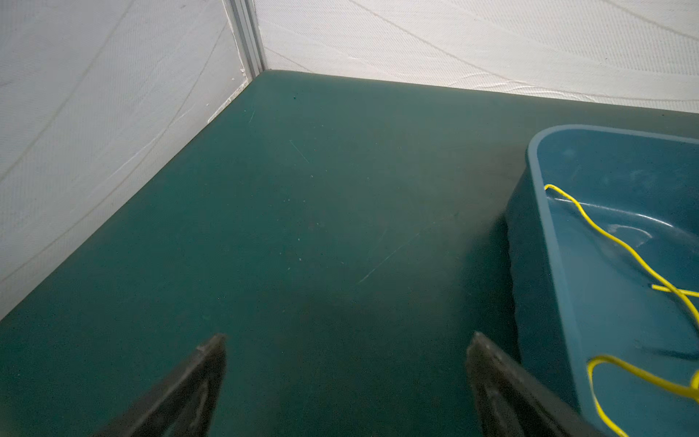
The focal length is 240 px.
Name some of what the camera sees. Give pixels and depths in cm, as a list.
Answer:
- bare green counter [303,226]: 22.2 cm

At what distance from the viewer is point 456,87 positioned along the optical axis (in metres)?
0.383

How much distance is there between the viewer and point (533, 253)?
0.152m

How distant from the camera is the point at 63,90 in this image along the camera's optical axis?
216 mm

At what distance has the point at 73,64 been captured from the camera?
0.219m

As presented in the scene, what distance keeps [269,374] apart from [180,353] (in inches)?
2.46

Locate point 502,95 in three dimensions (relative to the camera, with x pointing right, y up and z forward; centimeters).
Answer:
(22.2, 15.1, 34.4)

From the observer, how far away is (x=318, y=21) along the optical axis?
1.235 ft

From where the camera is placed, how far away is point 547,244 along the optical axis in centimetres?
13.4

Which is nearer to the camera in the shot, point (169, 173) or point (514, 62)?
point (169, 173)

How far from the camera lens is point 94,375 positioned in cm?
15.6

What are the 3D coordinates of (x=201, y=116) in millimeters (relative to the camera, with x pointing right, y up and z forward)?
(-213, 131, 364)

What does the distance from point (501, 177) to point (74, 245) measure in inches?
16.94

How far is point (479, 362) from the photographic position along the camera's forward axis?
0.088 m

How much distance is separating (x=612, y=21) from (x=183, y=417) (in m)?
0.499

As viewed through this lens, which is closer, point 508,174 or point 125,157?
point 508,174

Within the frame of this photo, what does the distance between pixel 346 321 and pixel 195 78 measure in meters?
0.366

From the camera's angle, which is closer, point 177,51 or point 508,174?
point 508,174
